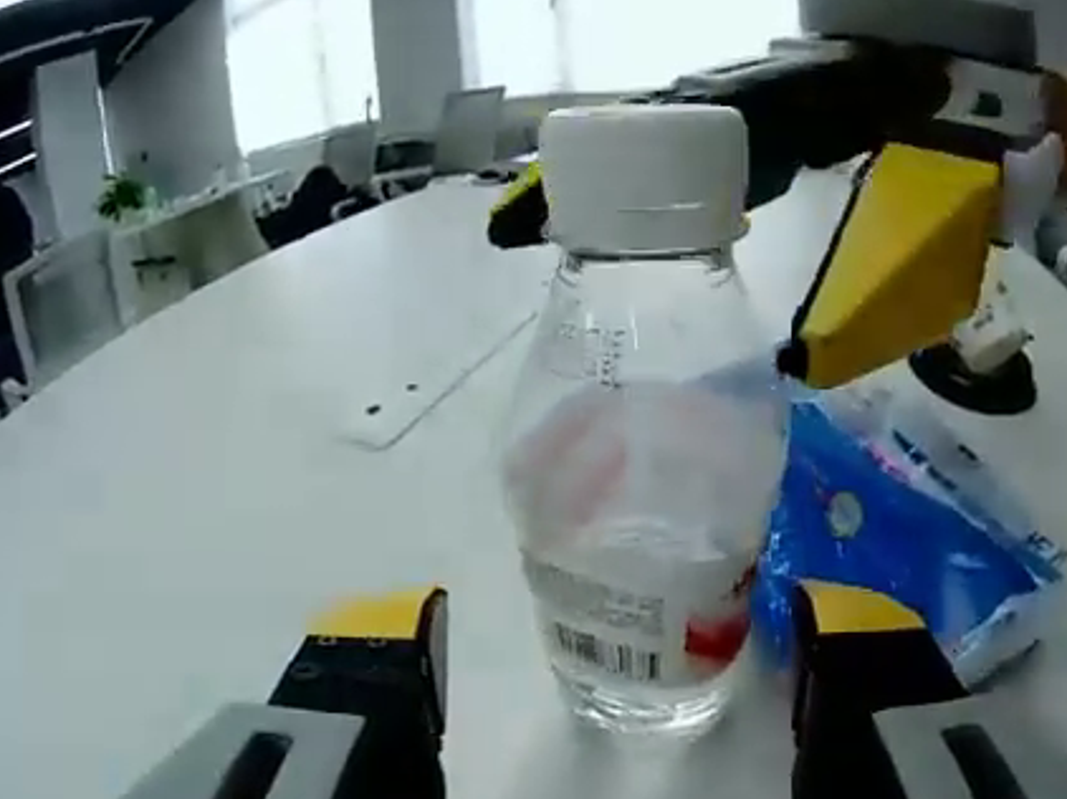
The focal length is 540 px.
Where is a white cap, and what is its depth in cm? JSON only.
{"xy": [646, 175], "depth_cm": 6.8}
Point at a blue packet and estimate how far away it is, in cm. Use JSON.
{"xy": [908, 527], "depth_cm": 16.6}
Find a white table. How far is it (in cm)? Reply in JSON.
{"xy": [170, 501], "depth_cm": 25.1}
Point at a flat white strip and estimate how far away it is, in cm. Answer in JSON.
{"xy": [438, 390], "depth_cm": 35.3}
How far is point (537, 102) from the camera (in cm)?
248.1
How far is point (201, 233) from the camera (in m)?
2.792
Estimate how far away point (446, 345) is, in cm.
41.2
